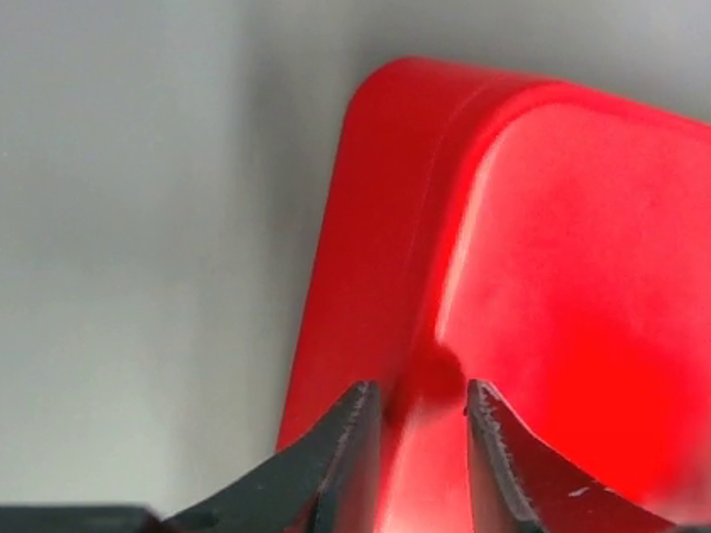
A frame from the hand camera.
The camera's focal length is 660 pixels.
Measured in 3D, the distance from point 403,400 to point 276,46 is 9.4 centimetres.
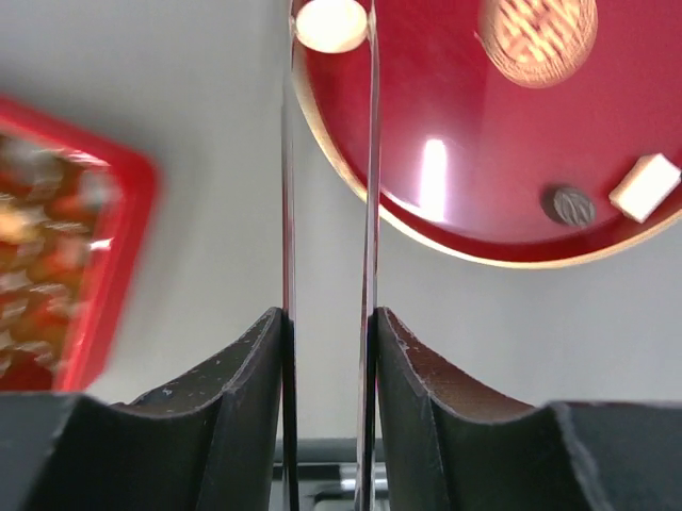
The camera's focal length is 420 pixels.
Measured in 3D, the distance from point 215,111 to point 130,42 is 6.5 centimetres.
